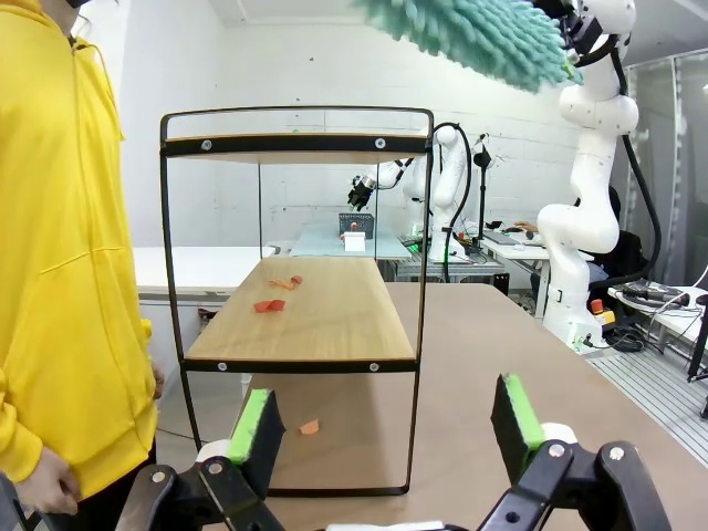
**Compute the depth of the spot at (x=693, y=243) in camera coordinates. In meters, please. Digits only.**
2.35

**Between the spot at (x=124, y=61) and the spot at (x=396, y=299), which is at greater depth?**
spot at (x=124, y=61)

**What's the z-distance of the spot at (x=235, y=200) from the camera, in meters? Digits only.**
3.47

**Taking depth into account, what's the distance between the spot at (x=693, y=243) and the spot at (x=396, y=299), in meters? Digits only.**
2.85

**Which one is closer up, the spot at (x=508, y=175) or the spot at (x=616, y=333)?**
spot at (x=616, y=333)

